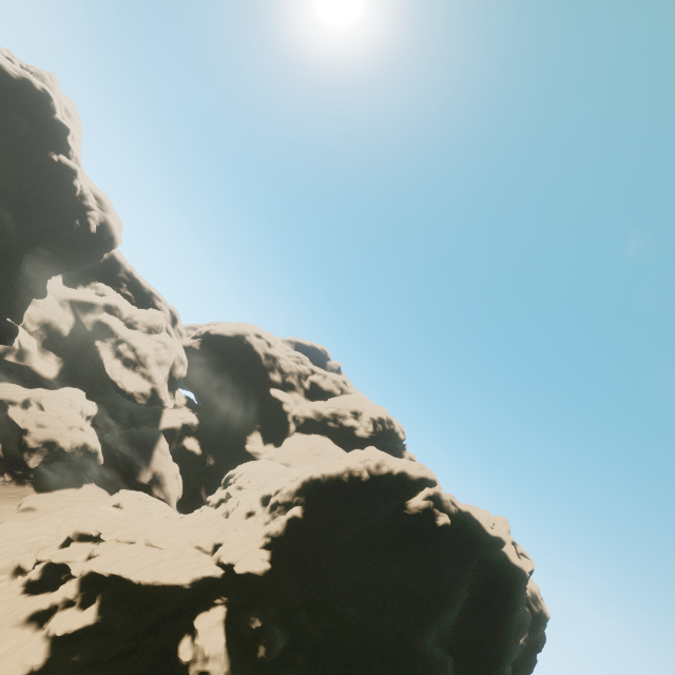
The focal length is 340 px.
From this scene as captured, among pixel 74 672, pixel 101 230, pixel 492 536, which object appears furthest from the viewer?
pixel 101 230

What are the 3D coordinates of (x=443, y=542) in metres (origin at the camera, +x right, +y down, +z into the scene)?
(11.04, 21.37, 35.16)

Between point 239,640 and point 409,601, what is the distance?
1668 centimetres

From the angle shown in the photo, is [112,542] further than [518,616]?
No

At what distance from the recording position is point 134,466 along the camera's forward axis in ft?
230

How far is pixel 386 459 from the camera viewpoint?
39438 mm

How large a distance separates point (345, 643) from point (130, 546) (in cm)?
2367

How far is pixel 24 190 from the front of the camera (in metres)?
54.8

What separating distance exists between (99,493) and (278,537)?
43.8m

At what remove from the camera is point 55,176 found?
190ft

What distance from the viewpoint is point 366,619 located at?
117 ft

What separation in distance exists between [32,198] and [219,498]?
59092 mm

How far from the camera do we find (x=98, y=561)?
1191 inches

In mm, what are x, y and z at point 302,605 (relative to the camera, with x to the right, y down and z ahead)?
(-3703, 28134, 35375)

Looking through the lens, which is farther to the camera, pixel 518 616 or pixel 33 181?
pixel 33 181

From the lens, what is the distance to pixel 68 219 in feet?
197

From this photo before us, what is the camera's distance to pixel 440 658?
35.0 metres

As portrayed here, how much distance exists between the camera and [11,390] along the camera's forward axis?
54188 mm

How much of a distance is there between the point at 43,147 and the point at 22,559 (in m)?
60.2

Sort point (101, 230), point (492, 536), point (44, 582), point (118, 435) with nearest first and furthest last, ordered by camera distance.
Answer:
point (44, 582), point (492, 536), point (101, 230), point (118, 435)

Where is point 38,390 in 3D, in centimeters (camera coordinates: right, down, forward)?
(-5122, 912, 5781)

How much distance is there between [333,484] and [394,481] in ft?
22.5
